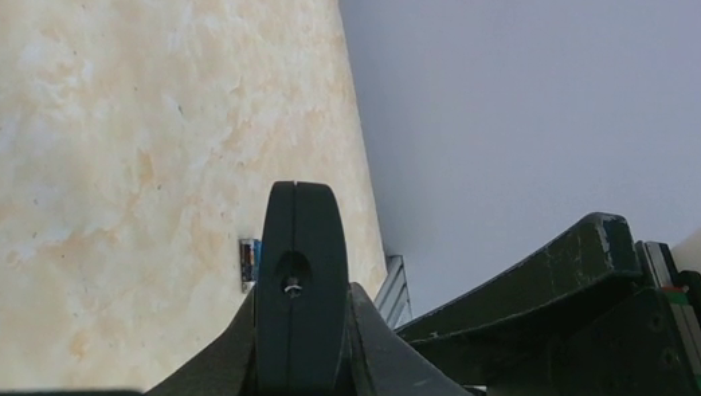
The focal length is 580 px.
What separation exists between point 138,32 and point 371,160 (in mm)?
493

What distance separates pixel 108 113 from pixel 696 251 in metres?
0.285

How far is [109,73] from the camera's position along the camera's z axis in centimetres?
32.2

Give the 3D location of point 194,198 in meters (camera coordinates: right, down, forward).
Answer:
(-0.107, 0.000, 0.389)

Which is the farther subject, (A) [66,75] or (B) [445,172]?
(B) [445,172]

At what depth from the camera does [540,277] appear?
17.8cm

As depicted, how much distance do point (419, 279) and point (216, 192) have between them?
1.655ft

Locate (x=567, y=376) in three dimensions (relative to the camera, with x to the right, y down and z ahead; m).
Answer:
(0.068, 0.056, 0.184)

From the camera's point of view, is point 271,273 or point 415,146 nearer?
point 271,273

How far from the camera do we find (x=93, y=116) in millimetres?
308

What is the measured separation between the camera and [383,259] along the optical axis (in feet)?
2.597

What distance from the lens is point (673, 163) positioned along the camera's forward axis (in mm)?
706

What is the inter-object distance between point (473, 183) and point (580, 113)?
0.155m

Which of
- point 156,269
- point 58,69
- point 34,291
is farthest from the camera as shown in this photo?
point 156,269

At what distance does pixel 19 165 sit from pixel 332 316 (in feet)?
0.770

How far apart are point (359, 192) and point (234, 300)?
320 mm

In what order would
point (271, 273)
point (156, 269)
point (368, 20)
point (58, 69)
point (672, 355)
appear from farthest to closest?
point (368, 20), point (156, 269), point (58, 69), point (672, 355), point (271, 273)

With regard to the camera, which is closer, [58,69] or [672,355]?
[672,355]

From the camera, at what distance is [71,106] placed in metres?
0.293

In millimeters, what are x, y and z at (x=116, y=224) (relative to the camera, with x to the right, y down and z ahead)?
(-132, 15, 317)

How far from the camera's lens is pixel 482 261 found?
2.699 feet

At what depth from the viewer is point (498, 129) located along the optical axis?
0.751 meters

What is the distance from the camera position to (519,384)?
8.10 inches
